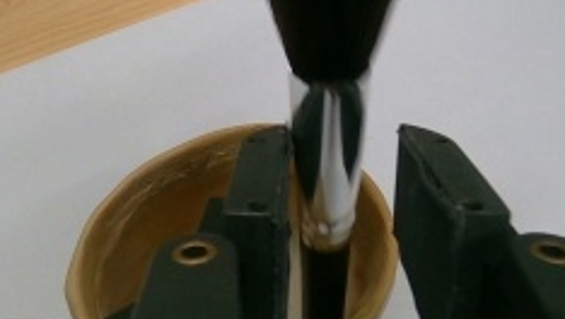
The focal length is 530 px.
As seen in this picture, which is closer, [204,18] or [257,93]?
[257,93]

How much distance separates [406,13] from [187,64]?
0.407ft

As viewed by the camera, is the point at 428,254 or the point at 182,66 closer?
the point at 428,254

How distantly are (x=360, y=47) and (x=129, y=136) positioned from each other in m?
0.179

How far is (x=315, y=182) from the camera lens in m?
0.090

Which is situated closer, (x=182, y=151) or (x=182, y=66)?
(x=182, y=151)

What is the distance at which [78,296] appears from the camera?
95mm

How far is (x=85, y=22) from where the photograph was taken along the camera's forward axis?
11.91 inches

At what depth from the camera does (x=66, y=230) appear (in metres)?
0.209

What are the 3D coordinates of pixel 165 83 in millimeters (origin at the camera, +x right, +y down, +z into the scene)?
(-56, -37, 252)

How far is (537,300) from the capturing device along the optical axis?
0.203ft

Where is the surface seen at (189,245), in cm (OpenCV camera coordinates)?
(-1.3, 1.2, 7.2)

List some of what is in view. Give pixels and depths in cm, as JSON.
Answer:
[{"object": "thick brush", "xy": [327, 68], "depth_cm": 7.7}, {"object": "tan cup", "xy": [141, 213], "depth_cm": 13.5}]

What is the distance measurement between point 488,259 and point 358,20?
1.51 inches

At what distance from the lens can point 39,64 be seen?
25.7 centimetres

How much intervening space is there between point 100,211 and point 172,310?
0.237ft

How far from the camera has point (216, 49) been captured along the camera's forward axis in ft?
0.872

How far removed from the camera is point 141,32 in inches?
10.68
